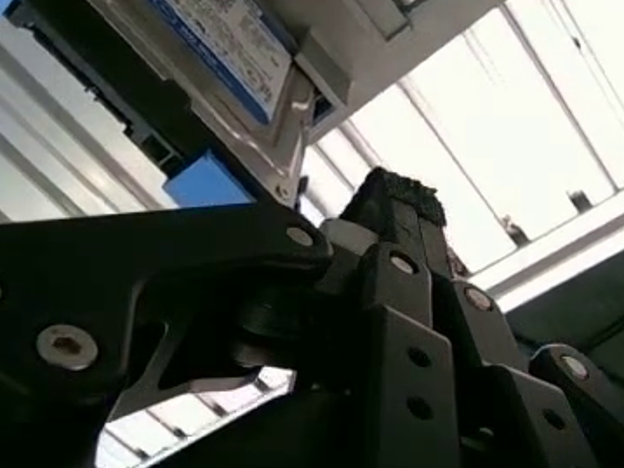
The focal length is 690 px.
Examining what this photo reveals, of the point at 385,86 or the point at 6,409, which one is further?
the point at 385,86

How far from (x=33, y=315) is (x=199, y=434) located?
1.452ft

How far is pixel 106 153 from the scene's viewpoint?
0.39 meters

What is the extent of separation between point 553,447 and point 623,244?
34.3 centimetres

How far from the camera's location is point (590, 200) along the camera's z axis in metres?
0.38

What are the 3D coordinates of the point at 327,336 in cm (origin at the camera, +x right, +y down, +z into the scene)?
(0.3, 1.6, 11.0)

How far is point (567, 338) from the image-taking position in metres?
1.44

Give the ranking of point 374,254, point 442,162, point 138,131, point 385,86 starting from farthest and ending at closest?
point 442,162 → point 385,86 → point 138,131 → point 374,254

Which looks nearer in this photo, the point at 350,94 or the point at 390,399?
the point at 390,399

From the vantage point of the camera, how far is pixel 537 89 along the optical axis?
353 mm

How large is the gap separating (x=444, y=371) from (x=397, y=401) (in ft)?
0.04

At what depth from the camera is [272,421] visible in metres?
0.08

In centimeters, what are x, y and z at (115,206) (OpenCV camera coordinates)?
(-11.4, -1.6, 40.9)

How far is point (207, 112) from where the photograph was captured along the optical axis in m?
0.21

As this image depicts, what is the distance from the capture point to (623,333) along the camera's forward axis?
140.4cm

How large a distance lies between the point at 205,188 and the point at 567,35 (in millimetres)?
219

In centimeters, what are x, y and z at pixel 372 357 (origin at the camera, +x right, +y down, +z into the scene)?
(0.8, 1.6, 8.9)

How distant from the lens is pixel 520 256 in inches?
15.88

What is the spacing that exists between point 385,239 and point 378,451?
0.07 metres

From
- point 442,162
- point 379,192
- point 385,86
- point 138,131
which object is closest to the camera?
point 379,192

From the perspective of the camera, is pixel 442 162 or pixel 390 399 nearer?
pixel 390 399

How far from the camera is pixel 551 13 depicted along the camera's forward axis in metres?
0.33

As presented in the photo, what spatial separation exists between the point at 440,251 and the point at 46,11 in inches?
5.10
